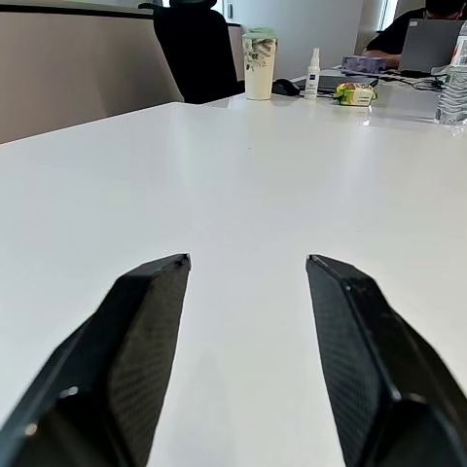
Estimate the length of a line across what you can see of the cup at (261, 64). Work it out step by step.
True size ≈ 7.2 cm
Edges: (244, 64), (273, 64)
Size in the image = 273 - 244 = 29 px
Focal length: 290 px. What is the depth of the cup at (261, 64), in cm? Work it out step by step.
Depth = focal length * true size / size in the image = 290 * 7.2 / 29 = 72.0 cm
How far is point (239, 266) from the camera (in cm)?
22.5
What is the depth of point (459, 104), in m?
0.570
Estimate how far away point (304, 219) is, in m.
0.280
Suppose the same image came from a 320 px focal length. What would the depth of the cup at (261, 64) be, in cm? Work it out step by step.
Depth = focal length * true size / size in the image = 320 * 7.2 / 29 = 79.4 cm
